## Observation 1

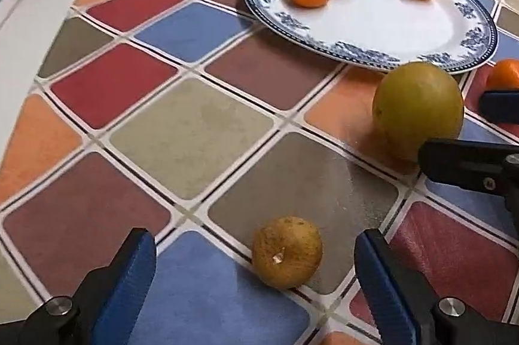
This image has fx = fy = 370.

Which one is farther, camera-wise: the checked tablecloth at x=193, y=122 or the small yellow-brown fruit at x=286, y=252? the checked tablecloth
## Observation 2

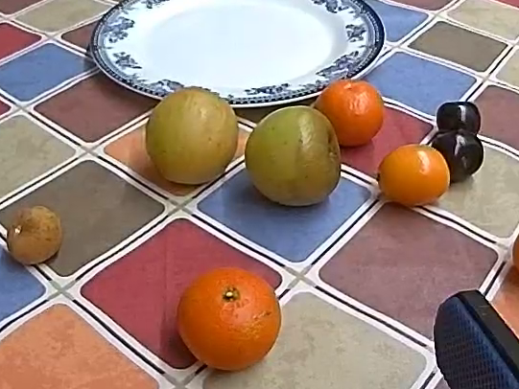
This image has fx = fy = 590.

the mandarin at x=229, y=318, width 4.0 centimeters
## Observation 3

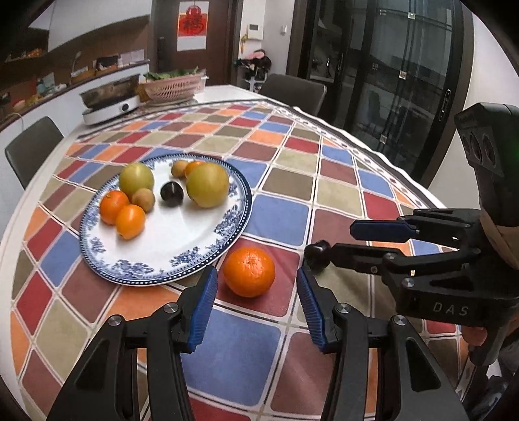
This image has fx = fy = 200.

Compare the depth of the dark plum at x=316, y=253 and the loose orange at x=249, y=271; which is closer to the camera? the loose orange
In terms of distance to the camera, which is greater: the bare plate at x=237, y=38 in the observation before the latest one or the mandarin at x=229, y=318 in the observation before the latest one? the bare plate
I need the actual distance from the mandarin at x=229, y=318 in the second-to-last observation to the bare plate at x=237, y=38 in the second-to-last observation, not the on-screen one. 27.4 centimeters
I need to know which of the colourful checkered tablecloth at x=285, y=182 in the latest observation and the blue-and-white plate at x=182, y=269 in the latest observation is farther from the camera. the colourful checkered tablecloth
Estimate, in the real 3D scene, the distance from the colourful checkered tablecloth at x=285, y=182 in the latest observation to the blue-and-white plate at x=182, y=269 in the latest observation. 18.5 centimeters
